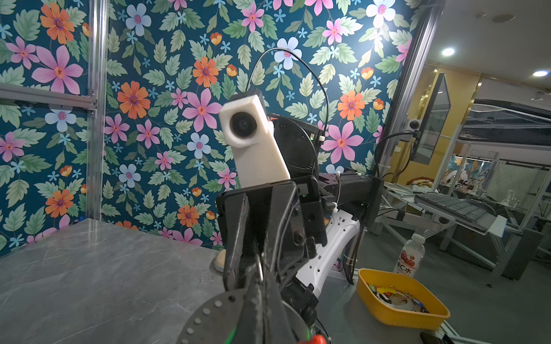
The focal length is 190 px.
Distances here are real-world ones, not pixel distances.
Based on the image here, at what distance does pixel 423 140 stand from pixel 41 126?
1.07m

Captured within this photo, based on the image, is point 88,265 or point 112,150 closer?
point 88,265

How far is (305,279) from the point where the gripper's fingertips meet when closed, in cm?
37.8

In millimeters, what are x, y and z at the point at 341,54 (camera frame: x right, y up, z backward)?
(248, 359, -614)

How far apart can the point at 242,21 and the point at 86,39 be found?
0.51m

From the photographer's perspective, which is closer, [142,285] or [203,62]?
[142,285]

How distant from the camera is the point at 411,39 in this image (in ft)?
1.94

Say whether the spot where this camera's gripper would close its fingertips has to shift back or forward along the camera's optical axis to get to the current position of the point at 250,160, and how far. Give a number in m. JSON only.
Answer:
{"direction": "forward", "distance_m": 0.085}

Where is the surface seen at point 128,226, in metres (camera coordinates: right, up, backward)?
(-0.554, -0.199, -0.785)

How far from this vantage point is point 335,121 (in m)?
0.66

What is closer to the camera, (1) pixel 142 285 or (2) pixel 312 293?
(2) pixel 312 293

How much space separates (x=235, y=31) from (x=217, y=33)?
58 mm

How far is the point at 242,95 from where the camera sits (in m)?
0.16

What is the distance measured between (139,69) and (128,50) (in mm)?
62

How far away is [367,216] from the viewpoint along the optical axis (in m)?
0.46

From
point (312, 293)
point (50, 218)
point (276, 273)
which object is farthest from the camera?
point (50, 218)

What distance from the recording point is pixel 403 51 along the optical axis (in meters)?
0.60

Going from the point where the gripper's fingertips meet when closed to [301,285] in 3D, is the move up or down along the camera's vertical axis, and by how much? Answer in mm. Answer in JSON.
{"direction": "down", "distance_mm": 168}

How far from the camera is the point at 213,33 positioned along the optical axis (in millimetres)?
627

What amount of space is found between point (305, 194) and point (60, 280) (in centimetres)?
64.9

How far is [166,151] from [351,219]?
656 mm

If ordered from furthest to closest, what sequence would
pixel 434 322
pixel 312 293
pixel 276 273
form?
pixel 434 322, pixel 312 293, pixel 276 273

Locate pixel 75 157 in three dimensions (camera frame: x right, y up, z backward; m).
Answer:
(-0.652, 0.054, -0.664)

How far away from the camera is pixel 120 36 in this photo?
0.65 metres

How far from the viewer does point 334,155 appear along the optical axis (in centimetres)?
68.5

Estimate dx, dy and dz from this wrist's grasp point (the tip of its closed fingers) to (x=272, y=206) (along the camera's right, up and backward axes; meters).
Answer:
(0.007, 0.028, -0.053)

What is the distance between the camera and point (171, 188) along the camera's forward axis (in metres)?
0.75
